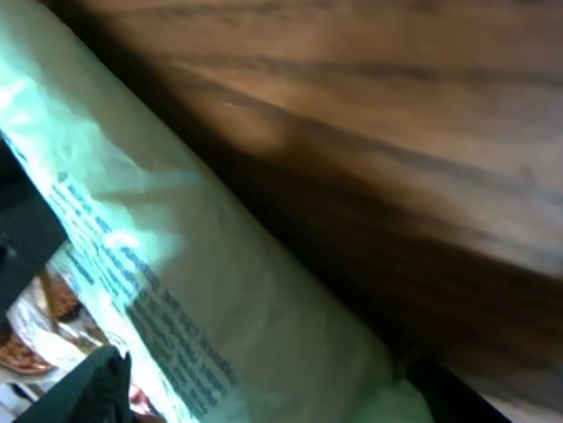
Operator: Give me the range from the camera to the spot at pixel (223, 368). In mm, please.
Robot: Around 79 mm.
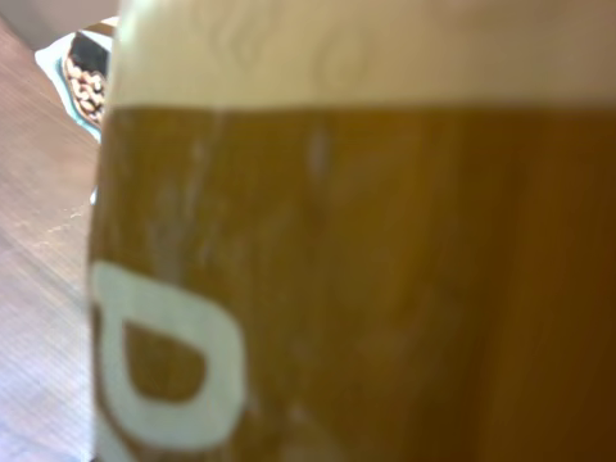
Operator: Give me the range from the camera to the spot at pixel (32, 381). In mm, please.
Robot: Around 312 mm.
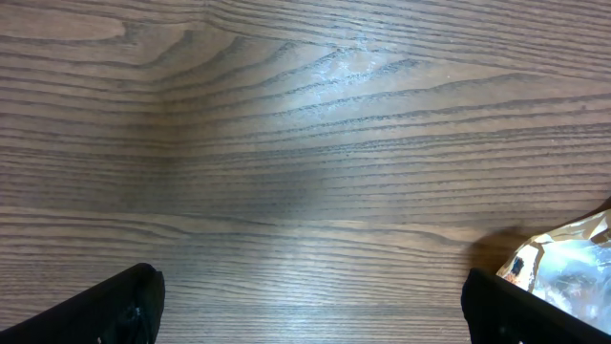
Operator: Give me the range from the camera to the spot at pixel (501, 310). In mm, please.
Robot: Around 74 mm.
